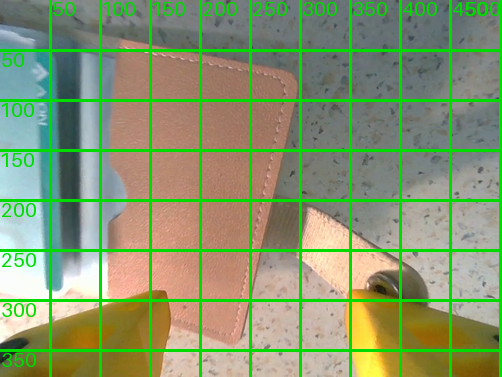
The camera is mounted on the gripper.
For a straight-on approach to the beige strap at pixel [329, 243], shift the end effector 2.4 cm right and 1.2 cm up.
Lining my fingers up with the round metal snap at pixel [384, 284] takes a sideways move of 3.4 cm right.
